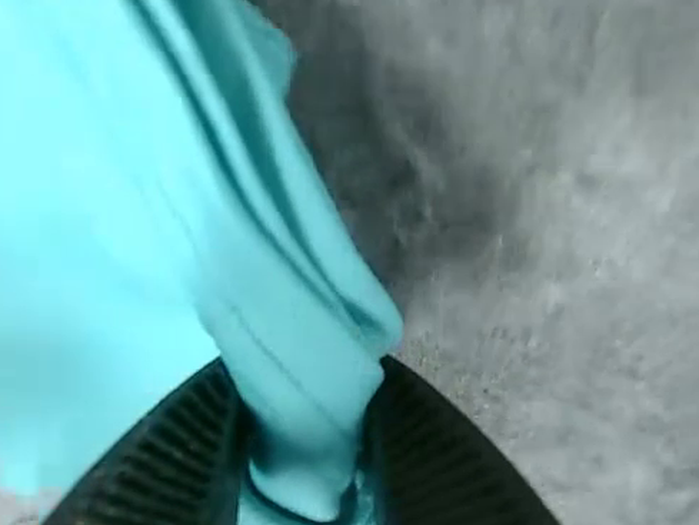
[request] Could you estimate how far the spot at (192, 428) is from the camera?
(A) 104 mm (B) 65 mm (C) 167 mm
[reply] (A) 104 mm
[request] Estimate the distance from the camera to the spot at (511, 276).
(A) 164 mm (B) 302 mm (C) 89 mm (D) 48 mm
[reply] (A) 164 mm
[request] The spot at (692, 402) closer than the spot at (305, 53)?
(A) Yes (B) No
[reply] (B) No
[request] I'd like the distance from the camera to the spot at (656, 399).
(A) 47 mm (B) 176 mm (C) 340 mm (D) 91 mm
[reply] (B) 176 mm
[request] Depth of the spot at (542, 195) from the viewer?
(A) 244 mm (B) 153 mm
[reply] (B) 153 mm
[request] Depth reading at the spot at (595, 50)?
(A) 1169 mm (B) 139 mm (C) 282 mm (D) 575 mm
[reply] (B) 139 mm
